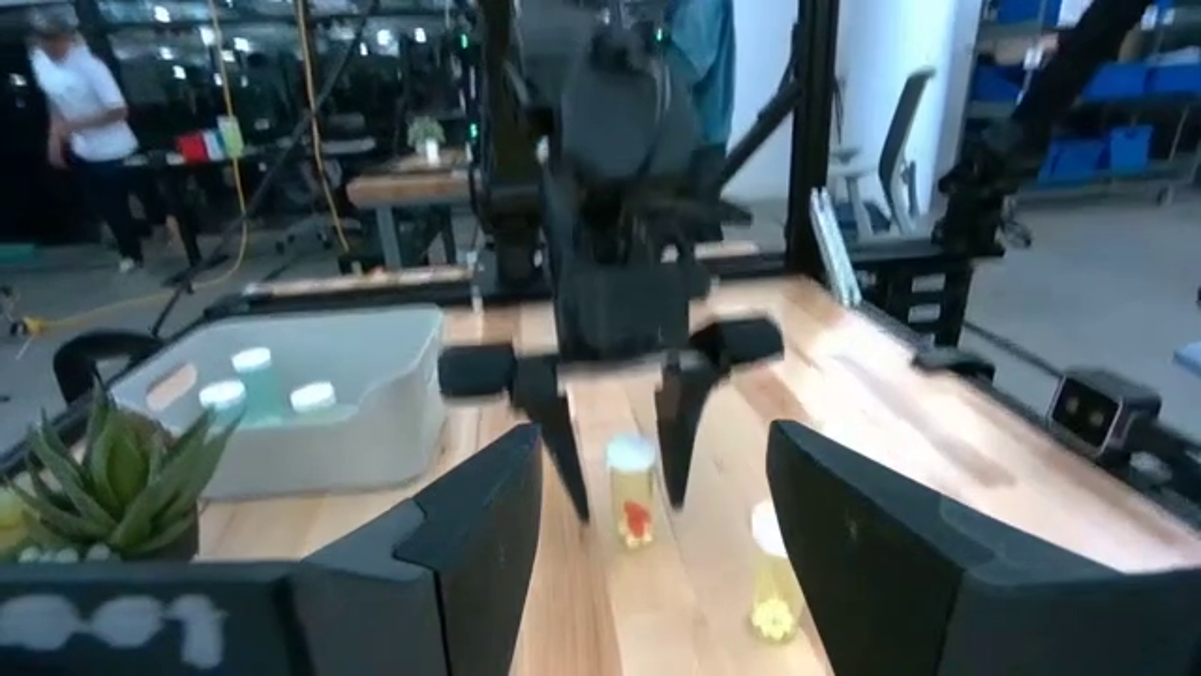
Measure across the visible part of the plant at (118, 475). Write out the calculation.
True size ≈ 6.2 cm
Edge pixels: (106, 547), (130, 412)
Size in pixels = √((130 − 106)² + (547 − 412)²) = 137 px
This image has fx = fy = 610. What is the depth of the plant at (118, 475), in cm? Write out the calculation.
Depth = focal length × true size ÷ size in pixels = 610 × 6.2 ÷ 137 = 27.6 cm
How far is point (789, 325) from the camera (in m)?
0.625
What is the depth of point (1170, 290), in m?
2.751
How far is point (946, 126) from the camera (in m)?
3.406
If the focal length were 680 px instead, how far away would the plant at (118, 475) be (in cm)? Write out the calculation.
Depth = focal length × true size ÷ size in pixels = 680 × 6.2 ÷ 137 = 30.8 cm
